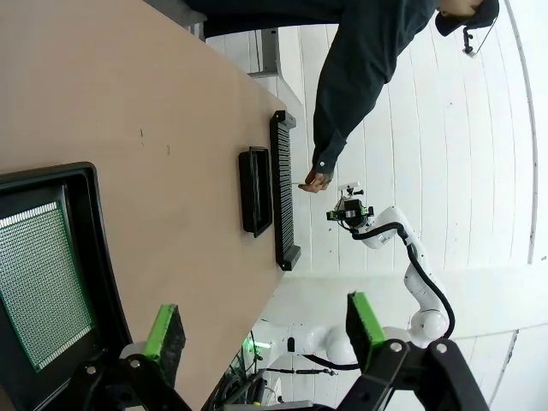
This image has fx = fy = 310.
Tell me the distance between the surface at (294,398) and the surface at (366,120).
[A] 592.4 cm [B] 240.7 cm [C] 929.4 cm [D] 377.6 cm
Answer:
B
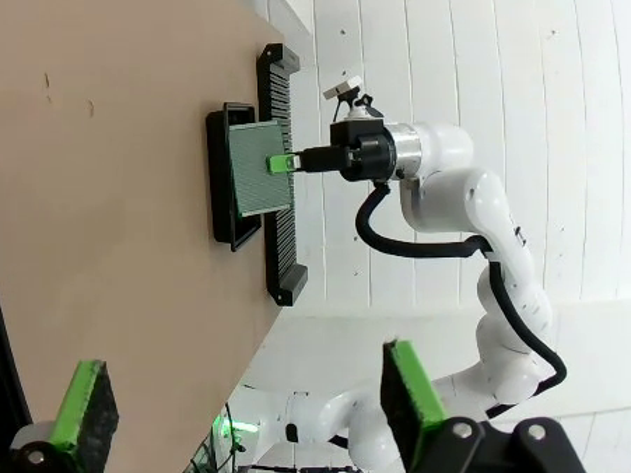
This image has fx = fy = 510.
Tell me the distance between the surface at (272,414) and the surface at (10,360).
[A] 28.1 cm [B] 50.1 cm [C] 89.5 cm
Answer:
C
